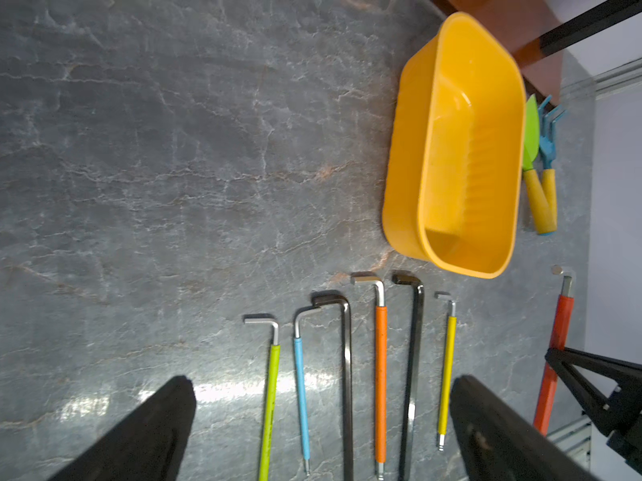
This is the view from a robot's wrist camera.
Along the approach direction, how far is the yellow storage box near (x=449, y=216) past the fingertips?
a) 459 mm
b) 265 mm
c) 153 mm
b)
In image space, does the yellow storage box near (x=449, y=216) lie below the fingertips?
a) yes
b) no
b)
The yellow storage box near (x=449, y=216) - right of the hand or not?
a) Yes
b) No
a)
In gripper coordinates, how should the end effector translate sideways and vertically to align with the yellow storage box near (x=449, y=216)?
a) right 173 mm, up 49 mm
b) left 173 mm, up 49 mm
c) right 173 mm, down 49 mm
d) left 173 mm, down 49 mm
c)
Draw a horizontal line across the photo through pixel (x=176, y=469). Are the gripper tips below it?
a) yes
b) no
b)
